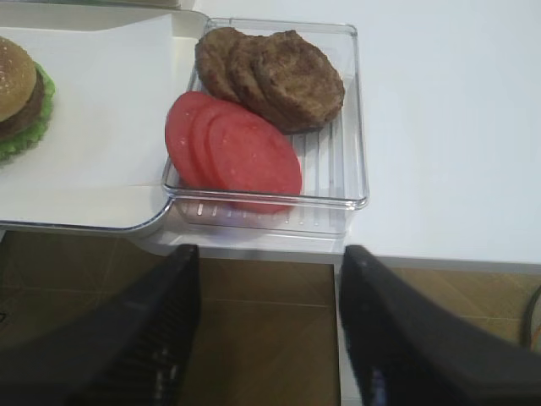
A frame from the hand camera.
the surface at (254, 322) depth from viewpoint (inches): 41.2
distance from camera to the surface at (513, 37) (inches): 17.4
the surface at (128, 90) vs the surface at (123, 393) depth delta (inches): 12.4
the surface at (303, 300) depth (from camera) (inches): 42.4
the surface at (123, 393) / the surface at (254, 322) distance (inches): 40.5
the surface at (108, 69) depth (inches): 15.5
